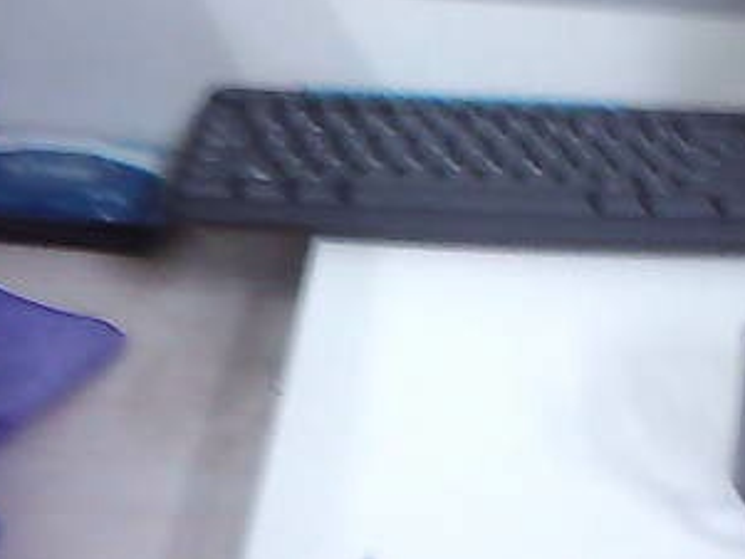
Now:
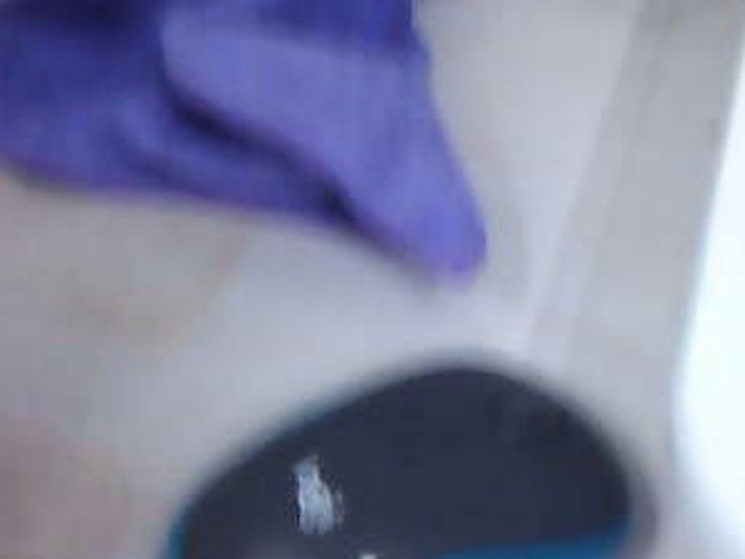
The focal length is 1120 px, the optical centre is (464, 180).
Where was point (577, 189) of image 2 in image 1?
out of view
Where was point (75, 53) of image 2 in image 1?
out of view
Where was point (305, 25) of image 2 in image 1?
out of view
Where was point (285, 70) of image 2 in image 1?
out of view
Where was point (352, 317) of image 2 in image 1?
out of view
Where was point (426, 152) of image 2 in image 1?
out of view
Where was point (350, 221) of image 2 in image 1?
out of view
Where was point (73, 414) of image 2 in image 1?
out of view
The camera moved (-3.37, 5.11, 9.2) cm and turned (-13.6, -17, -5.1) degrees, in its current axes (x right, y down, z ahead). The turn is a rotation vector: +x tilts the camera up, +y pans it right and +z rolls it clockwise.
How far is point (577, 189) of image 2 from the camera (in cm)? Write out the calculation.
Same point in image 1: out of view, so can't triangulate
Depth ≈ 33.0 cm
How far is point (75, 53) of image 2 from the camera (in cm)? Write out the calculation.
Same point in image 1: out of view, so can't triangulate
Depth ≈ 34.5 cm
